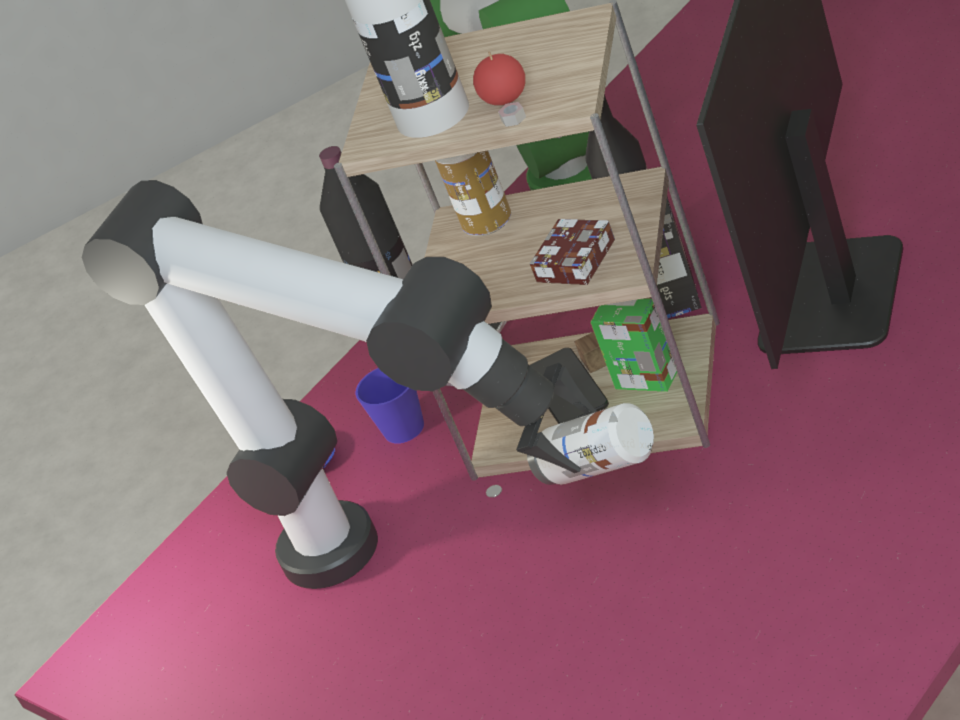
> Which of the two, the box seen at 572,251 or the point at 42,131, is further from the camera? Reply in plain English.
Comparing the point at 42,131 and the box seen at 572,251, the more distant object is the point at 42,131.
> Which sits in front relative to the camera, the monitor seen at 789,184 or the point at 206,147? Reply in plain English.
Comparing the monitor seen at 789,184 and the point at 206,147, the smaller distance from the camera belongs to the monitor seen at 789,184.
> What distance separates the cube seen at 590,352 from the camera? Reply in plain English.
Looking through the camera, the cube seen at 590,352 is about 9.2 feet away.
> depth from camera for the point at 36,695
Reply in plain English.
The camera sees the point at 36,695 at a depth of 8.9 feet.
